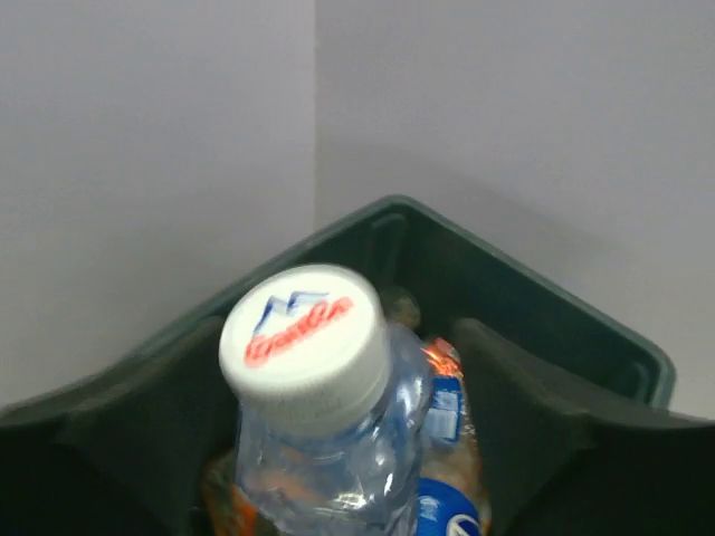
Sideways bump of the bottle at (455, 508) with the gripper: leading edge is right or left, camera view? Right.
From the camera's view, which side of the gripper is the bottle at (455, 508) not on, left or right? Left.
